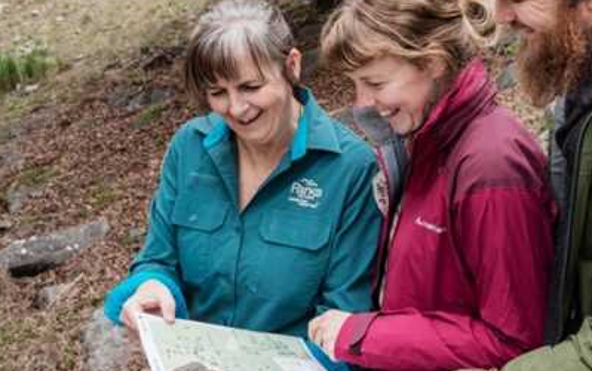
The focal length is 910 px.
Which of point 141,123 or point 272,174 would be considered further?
point 141,123

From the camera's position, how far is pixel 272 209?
2.09m

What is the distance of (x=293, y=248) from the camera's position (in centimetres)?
206

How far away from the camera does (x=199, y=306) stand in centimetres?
221

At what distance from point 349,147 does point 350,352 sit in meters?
0.54

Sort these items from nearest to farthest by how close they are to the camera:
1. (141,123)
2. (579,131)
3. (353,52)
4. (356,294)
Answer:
1. (579,131)
2. (353,52)
3. (356,294)
4. (141,123)

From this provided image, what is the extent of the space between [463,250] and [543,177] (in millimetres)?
194

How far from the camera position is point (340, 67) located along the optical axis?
181 centimetres

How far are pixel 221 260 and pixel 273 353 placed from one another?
358 millimetres

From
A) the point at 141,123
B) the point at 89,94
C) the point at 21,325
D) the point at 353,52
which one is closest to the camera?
the point at 353,52

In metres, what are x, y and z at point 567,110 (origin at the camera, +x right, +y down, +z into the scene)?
(0.45, -0.12, 1.48)

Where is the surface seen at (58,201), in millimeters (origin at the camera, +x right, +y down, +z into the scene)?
(-1936, 115, 7775)

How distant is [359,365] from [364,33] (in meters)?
0.67

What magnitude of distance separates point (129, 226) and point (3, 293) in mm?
912

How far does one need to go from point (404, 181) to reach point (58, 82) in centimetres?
1069

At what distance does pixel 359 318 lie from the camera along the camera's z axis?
1.77m

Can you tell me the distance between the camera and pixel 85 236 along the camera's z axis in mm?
6672

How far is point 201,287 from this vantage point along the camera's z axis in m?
2.20

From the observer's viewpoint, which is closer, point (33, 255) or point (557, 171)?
point (557, 171)

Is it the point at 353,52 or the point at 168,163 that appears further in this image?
the point at 168,163

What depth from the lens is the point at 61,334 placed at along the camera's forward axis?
543cm

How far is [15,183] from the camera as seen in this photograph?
8.54 meters

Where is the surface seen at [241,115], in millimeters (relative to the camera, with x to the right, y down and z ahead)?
(-121, -159, 2060)
